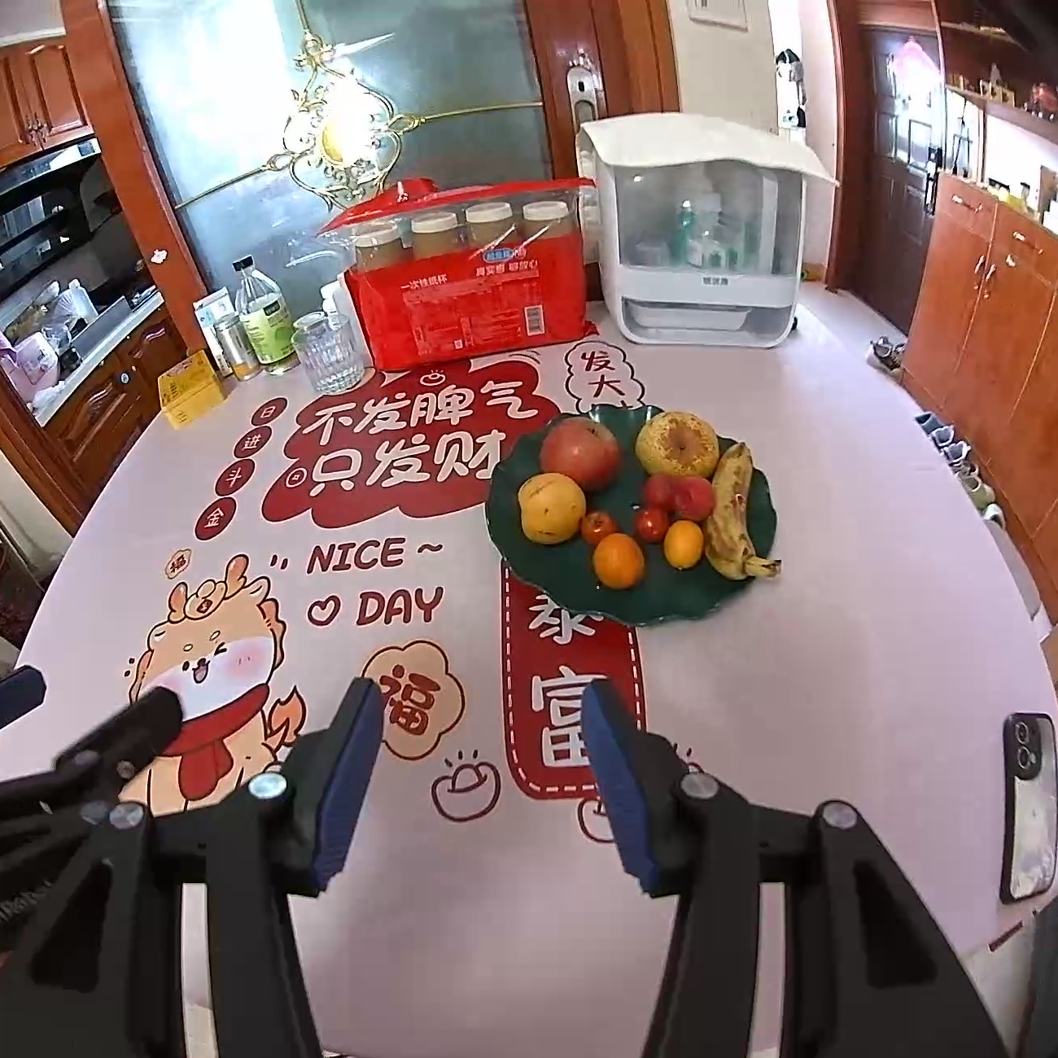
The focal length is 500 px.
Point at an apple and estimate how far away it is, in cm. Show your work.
Position in the image: (581, 449)
Endpoints: (546, 435), (618, 469)
Span in the image = sqrt((618 - 546)^2 + (469 - 435)^2) = 80 px
Physical span ≈ 6.4 cm
Depth = focal length * physical span / span in the image = 500 * 6.4 / 80 = 40.0 cm
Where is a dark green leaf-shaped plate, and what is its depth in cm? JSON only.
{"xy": [671, 592], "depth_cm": 33.6}
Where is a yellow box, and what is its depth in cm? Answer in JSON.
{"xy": [187, 387], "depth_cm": 64.7}
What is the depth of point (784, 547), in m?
0.36
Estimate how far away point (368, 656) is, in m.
0.36
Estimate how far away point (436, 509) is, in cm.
44.6
